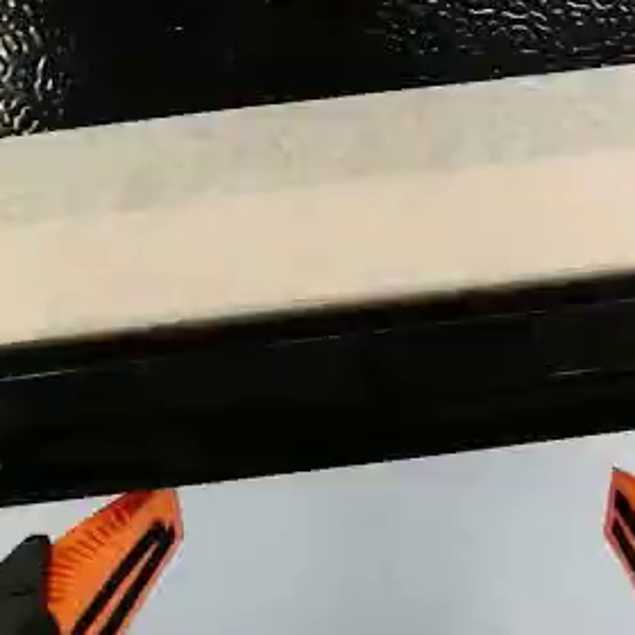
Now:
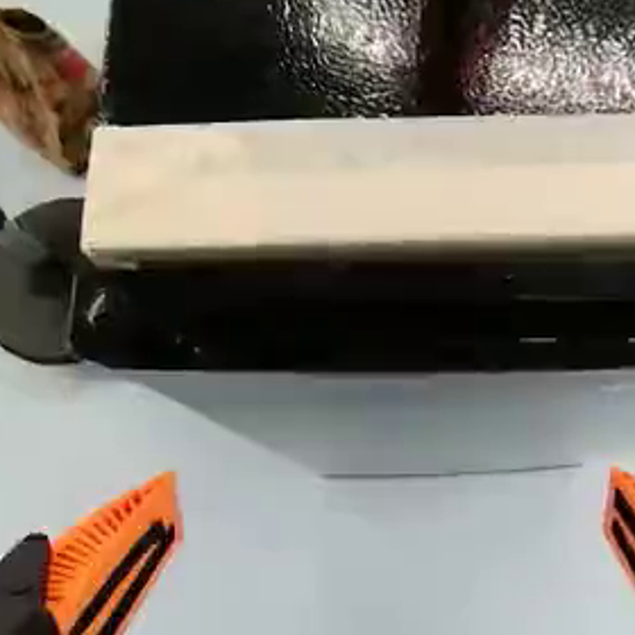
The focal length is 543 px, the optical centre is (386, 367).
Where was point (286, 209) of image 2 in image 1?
[60, 282]
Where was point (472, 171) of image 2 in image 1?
[327, 192]
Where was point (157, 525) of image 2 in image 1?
on the gripper
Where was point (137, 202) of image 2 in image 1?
out of view
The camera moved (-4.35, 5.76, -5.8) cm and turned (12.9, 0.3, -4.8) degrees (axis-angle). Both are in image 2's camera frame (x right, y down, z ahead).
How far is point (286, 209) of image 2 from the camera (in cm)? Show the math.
Match in image 1: (60, 282)
Lens distortion: small
Corrected for the turn = (60, 282) rotated by (-12.9, -0.3, 4.8) degrees = (64, 378)
Disparity in x = 64 - 286 = -222 px
Pixels from centre = 64 - 386 = -322 px
Depth = (focal length * move right - pixels from centre * move ahead) / disparity = (543 * (-4.35) - (-322) * (-5.8)) / (-222) = (-2362.05 - 1867.6) / (-222) = -4229.65 / (-222) = 19.1 cm
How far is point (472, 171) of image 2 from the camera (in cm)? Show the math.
Match in image 1: (327, 192)
Lens distortion: small
Corrected for the turn = (327, 192) rotated by (-12.9, -0.3, 4.8) degrees = (336, 315)
Disparity in y = 315 - 171 = 144 px
Pixels from centre = 315 - 367 = -52 px
Depth = (focal length * move down - pixels from centre * move ahead) / disparity = (543 * 5.76 - (-52) * (-5.8)) / 144 = (3127.68 - 301.6) / 144 = 2826.08 / 144 = 19.6 cm
